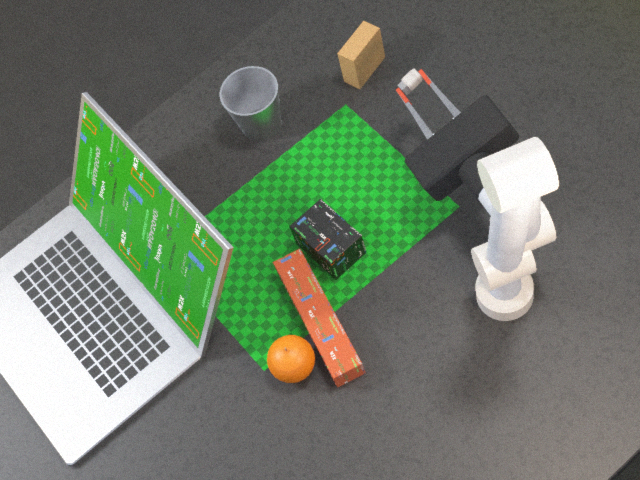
<question>Camera-to-plug seen at (410, 81) range? Measure in meters. A rough figure will do. Tell me briefly.</question>
<answer>About 1.5 metres from the camera.</answer>
<question>Does the surface at (63, 294) sit beyond the 3 metres mark from the camera?</question>
<answer>Nope.</answer>
<question>Can you tell how far the box seen at (361, 54) is from the camera? Measure in meters. A rough figure will do. Tell me briefly.</question>
<answer>I'd say 1.6 metres.</answer>
